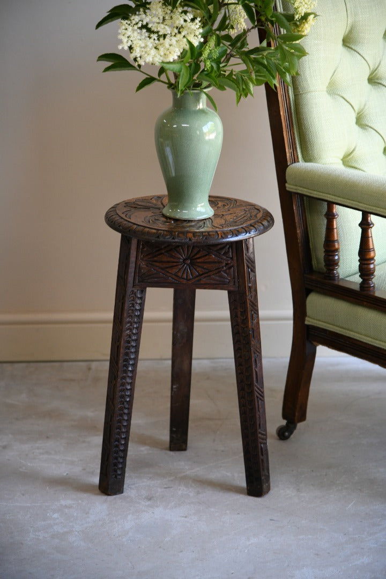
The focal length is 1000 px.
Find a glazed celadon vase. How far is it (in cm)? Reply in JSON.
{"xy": [188, 154], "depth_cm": 178.7}
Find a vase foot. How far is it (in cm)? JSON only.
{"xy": [187, 212], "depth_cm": 183.8}
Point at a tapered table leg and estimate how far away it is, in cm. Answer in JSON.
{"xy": [249, 370], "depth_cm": 187.6}
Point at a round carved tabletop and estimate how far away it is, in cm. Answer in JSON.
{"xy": [189, 231], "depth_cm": 176.6}
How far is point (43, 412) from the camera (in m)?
2.253
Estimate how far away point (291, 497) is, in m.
1.955
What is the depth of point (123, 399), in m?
1.894
